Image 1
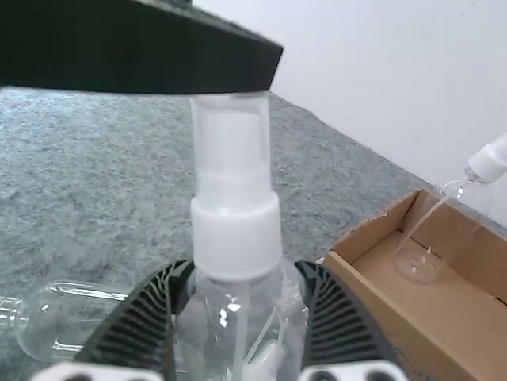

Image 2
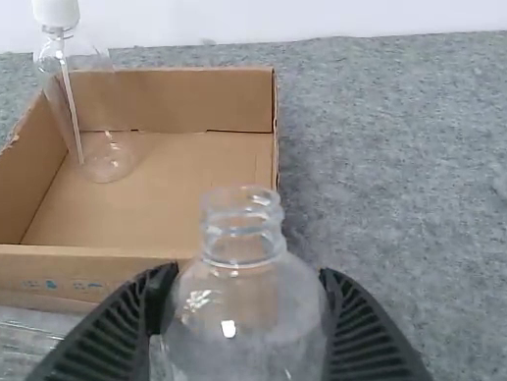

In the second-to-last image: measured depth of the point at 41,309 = 0.226 meters
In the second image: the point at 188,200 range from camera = 0.292 meters
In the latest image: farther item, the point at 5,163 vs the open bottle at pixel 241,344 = the point at 5,163
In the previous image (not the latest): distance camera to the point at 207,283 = 0.102 meters
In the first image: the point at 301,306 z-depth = 0.107 meters
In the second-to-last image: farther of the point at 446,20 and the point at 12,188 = the point at 446,20
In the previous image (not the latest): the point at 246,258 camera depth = 0.097 meters
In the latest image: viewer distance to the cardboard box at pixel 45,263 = 0.201 meters
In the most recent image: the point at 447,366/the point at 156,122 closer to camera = the point at 447,366
